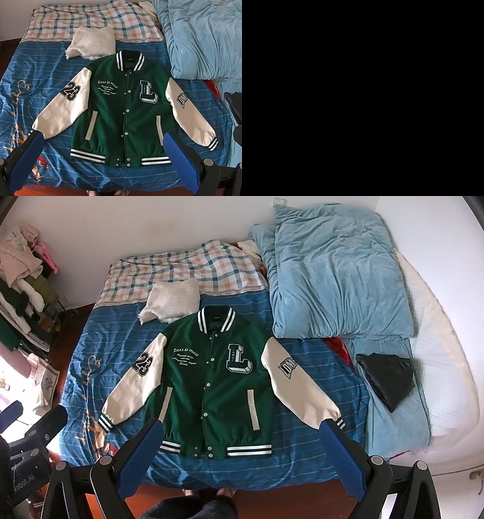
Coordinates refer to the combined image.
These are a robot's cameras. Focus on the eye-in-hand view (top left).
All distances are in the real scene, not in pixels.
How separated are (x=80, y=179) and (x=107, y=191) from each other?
0.584 feet

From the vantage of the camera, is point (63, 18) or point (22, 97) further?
point (63, 18)

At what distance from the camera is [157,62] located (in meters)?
0.943

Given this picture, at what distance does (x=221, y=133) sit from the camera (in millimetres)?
757

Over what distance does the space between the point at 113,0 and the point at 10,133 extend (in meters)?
1.388

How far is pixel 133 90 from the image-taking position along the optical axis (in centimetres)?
84.2

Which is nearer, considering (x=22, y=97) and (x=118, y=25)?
(x=22, y=97)

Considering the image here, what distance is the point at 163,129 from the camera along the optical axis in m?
0.746

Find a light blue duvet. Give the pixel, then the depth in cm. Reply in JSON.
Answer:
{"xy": [210, 30], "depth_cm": 83.0}

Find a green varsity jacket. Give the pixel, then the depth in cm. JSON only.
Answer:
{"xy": [125, 107], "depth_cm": 78.6}

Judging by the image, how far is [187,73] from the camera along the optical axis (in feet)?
2.754

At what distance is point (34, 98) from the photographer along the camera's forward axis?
75.4 centimetres

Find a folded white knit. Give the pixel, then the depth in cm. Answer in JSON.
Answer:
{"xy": [92, 42], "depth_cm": 90.2}

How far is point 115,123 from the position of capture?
734 millimetres

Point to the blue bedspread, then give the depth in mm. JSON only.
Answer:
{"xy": [18, 98], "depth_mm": 722}

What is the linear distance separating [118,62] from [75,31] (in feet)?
1.533

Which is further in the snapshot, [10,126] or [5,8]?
[5,8]

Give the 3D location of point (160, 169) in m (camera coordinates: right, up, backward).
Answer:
(0.210, -0.361, -0.656)

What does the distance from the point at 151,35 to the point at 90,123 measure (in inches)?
30.86

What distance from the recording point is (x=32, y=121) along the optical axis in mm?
691

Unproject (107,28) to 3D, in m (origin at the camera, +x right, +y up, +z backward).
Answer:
(-0.091, 0.516, -0.986)
